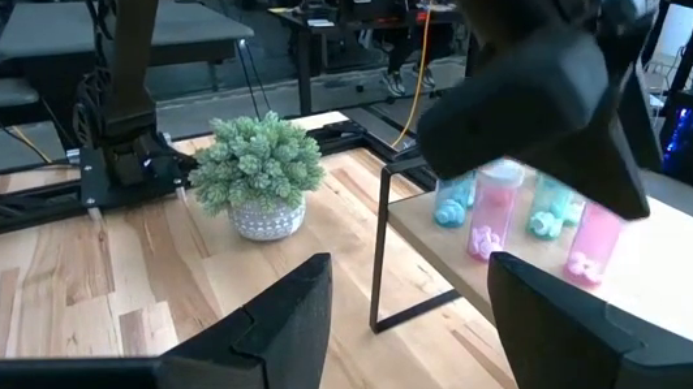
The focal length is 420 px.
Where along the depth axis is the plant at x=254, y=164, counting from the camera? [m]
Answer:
About 0.447 m from the camera.
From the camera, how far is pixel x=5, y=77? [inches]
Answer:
About 34.3 in.
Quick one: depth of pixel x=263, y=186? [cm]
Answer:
Maybe 45.2 cm.
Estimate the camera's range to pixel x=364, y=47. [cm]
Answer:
It's about 358.5 cm away.
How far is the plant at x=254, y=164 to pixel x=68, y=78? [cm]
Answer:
Around 60.4 cm.
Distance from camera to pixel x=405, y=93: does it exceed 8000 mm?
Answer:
nope
